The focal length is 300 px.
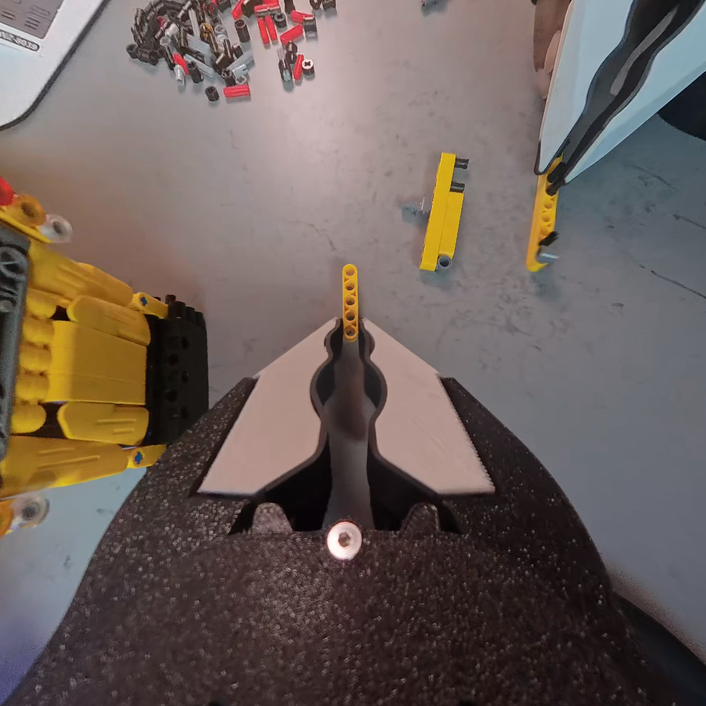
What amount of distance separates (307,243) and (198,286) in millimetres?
67

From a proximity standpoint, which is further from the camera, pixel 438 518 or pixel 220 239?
pixel 220 239

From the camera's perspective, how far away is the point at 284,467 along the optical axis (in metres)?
0.068

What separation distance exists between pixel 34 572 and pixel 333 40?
344 mm

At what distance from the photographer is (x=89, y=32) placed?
204 millimetres

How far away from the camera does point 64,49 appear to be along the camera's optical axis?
197mm

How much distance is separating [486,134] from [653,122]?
0.096 meters

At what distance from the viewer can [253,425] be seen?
0.260 ft

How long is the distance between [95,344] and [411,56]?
0.242m

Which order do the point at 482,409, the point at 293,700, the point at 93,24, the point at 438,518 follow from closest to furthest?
the point at 293,700 → the point at 438,518 → the point at 482,409 → the point at 93,24

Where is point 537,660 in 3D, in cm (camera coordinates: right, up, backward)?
(2.5, -4.1, -4.0)

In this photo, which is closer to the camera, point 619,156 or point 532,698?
point 532,698

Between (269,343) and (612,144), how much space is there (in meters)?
0.200

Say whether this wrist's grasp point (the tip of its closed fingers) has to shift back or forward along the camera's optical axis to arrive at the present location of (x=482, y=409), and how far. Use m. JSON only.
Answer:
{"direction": "back", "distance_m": 0.068}

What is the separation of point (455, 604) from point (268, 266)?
16.3 cm

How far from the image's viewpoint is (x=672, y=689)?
0.109 meters

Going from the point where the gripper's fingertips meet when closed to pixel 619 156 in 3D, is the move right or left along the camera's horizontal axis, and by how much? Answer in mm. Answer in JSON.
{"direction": "right", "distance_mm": 153}

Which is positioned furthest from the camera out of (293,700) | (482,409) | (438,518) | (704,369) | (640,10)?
(640,10)

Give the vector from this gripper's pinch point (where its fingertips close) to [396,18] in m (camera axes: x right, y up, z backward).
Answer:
(0.029, 0.207, -0.043)

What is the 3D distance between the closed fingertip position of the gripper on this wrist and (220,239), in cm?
9.4

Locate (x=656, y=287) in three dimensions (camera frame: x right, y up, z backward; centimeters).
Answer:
(16.0, 3.4, -15.6)

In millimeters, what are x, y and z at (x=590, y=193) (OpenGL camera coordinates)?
(134, 90, -167)

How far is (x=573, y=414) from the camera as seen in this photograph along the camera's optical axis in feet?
0.478

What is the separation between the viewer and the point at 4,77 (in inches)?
7.59

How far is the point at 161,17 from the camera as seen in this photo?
0.200m

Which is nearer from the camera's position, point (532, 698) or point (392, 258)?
point (532, 698)

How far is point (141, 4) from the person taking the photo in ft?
0.679
